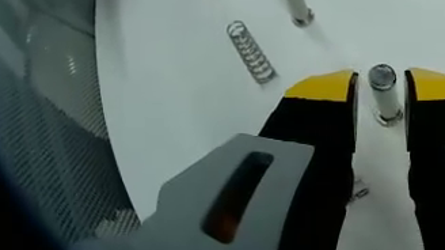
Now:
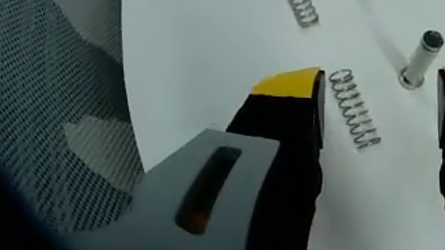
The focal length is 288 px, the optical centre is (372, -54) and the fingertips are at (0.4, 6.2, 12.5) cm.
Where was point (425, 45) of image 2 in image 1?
[373, 86]
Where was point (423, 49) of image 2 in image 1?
[373, 90]
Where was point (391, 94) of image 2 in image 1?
[371, 131]
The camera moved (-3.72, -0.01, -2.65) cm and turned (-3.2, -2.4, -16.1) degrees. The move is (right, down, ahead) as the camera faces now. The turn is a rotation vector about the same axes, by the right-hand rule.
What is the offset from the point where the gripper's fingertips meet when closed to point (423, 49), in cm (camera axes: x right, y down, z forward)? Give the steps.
In image 1: (373, 90)
Lens distortion: too large to triangulate
Depth by eye: about 14.0 cm
Right of the camera: about 2.7 cm
Down from the camera: about 5.3 cm
From the fingertips = (right, down, depth) - fingertips = (2.7, 5.3, 14.0) - (0.4, 6.2, 12.5) = (2.3, -0.9, 1.5) cm
Would closing now pinch that exact spot? maybe
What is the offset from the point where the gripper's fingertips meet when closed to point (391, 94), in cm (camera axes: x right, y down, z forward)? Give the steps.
In image 1: (371, 131)
Lens distortion: too large to triangulate
Depth by eye: about 16.6 cm
Right of the camera: about 1.2 cm
Down from the camera: about 9.4 cm
From the fingertips = (right, down, depth) - fingertips = (1.2, 9.4, 16.6) - (0.4, 6.2, 12.5) = (0.8, 3.2, 4.1) cm
Would closing now pinch that exact spot? no
